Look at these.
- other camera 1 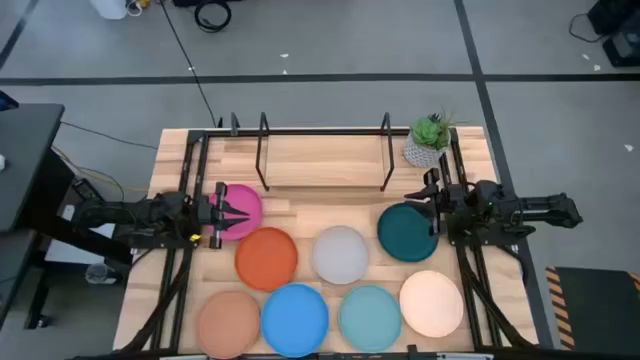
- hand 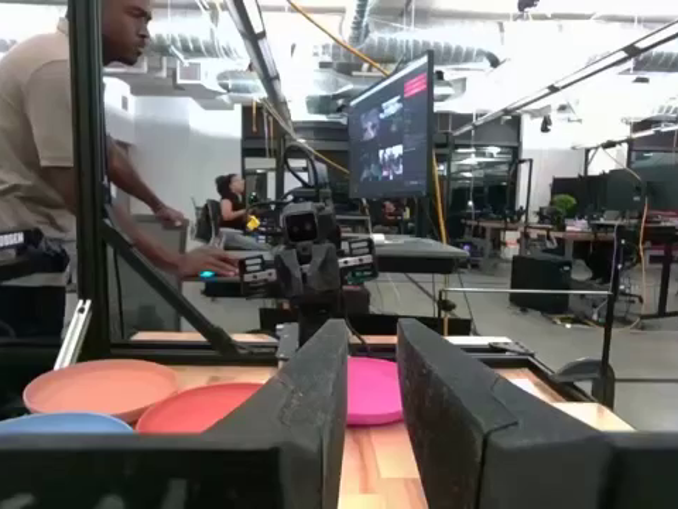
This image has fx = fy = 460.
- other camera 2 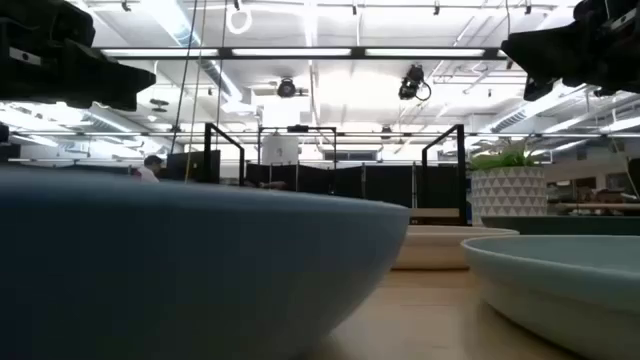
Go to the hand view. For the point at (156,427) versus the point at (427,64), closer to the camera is the point at (156,427).
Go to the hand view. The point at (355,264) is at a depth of 0.615 m.
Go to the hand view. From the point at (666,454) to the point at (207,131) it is 5.568 m.
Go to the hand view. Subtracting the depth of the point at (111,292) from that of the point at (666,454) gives -0.713 m.
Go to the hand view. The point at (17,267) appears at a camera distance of 0.819 m.
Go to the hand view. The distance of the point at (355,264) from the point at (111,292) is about 0.419 m.
